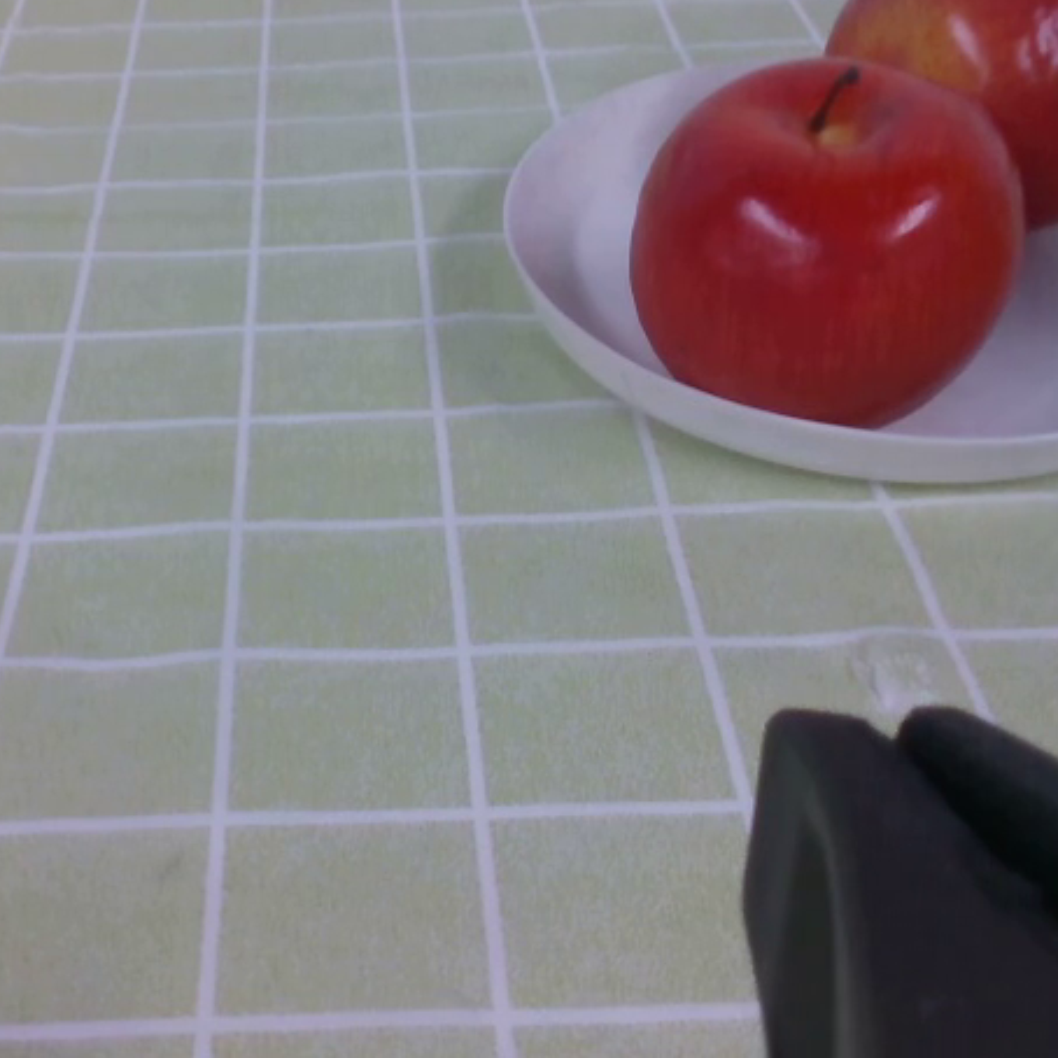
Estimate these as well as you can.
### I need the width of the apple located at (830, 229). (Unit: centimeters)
approximately 7.8 centimeters

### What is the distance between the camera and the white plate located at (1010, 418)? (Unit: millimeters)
approximately 328 millimeters

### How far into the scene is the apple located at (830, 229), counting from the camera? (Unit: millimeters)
approximately 282 millimeters

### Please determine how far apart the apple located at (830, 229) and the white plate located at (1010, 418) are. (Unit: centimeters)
approximately 8.1 centimeters

